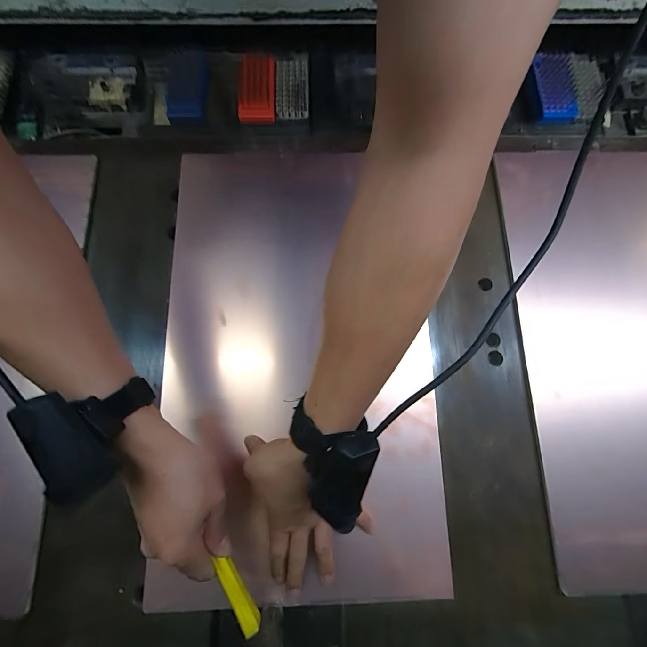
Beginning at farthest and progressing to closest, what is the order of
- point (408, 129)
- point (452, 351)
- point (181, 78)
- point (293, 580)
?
point (181, 78)
point (452, 351)
point (293, 580)
point (408, 129)

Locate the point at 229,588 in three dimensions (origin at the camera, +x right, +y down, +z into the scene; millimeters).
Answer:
(-89, 249, 288)

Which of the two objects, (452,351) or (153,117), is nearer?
(452,351)

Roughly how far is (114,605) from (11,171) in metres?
0.448

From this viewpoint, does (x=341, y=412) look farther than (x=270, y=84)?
No

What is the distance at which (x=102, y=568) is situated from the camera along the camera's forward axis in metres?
0.357

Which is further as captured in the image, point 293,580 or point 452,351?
point 452,351

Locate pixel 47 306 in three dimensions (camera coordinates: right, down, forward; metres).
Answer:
(-0.202, -0.012, 0.223)

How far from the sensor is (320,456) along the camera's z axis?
0.234 meters

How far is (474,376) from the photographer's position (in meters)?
0.406

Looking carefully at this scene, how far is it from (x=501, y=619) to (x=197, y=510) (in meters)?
0.369

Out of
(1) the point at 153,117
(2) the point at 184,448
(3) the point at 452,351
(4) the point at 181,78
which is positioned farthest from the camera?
(1) the point at 153,117

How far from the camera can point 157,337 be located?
40.7cm

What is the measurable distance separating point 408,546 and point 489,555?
0.100 m

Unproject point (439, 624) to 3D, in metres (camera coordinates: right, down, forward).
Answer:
(0.134, 0.346, 0.352)

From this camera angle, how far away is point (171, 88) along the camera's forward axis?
465mm

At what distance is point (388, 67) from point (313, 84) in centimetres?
41.2

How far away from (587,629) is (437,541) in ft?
0.604

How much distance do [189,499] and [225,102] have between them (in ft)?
1.944

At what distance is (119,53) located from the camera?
0.499 metres

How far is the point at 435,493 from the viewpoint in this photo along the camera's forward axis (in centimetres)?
36.9

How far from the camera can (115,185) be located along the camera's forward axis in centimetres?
46.3

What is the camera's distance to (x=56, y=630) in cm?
33.2
